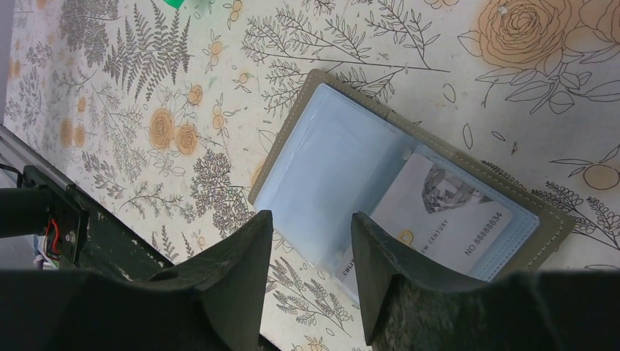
- measured fingertip distance to the card holder @ 345,144: 2 inches
